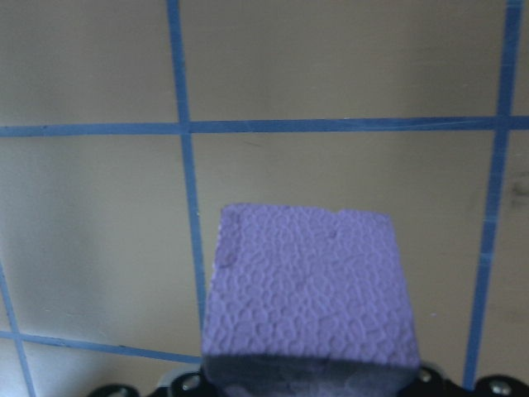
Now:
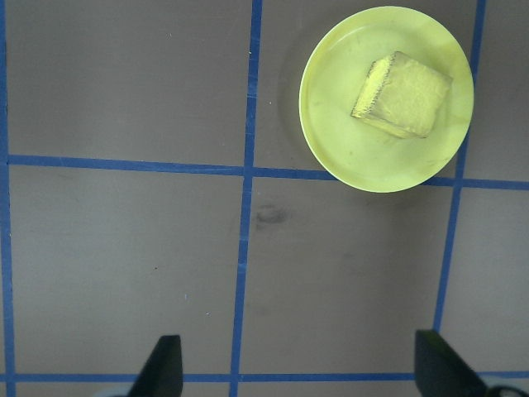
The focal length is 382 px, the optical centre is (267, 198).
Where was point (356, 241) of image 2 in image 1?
out of view
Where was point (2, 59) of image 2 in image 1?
[176, 4]
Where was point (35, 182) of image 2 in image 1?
[220, 153]
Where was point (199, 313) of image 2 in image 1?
[420, 314]
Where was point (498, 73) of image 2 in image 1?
out of view
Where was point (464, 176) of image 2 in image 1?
out of view
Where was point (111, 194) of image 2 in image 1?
[307, 164]
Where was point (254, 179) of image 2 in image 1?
[511, 133]
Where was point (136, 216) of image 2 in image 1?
[339, 190]
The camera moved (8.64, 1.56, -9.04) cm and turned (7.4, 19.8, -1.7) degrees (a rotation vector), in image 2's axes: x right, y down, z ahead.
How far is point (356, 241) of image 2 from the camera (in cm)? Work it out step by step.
Same point in image 1: out of view, so can't triangulate
Depth ≈ 43.0 cm
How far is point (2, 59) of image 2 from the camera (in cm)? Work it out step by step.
Same point in image 1: (176, 4)
Lens distortion: small
With the camera's turn undone = (176, 4) rotated by (-7.4, -19.8, 1.7) degrees = (34, 34)
Disparity in x = 34 - 2 = 32 px
Pixels from centre = 34 - 267 = -233 px
Depth = (focal length × move right - pixels from centre × move ahead) / disparity = (382 × 8.64 - (-233) × (-9.04)) / 32 = (3300.48 - 2106.32) / 32 = 1194.16 / 32 = 37.3 cm
